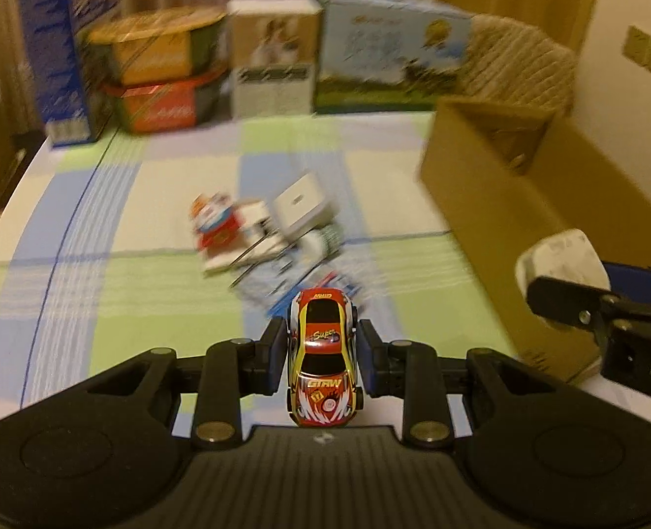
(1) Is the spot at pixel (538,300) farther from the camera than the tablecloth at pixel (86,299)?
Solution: no
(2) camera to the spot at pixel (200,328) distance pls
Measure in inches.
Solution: 12.4 inches
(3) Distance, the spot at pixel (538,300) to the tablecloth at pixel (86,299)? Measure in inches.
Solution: 14.8 inches
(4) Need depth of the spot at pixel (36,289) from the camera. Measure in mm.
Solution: 308 millimeters
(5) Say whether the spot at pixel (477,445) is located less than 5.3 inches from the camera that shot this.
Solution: yes
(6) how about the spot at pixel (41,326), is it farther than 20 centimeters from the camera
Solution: yes
